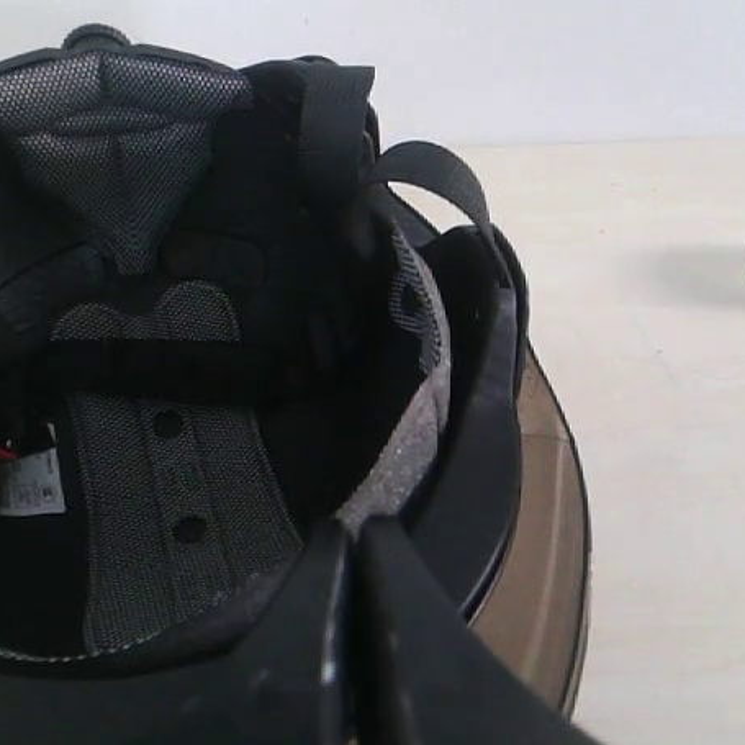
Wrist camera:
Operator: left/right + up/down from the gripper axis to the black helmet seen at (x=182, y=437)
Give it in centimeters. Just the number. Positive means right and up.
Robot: -7.2, -7.8
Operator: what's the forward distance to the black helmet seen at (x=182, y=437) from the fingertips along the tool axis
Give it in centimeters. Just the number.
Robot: 20.9
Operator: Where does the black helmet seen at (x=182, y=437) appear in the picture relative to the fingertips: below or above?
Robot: above
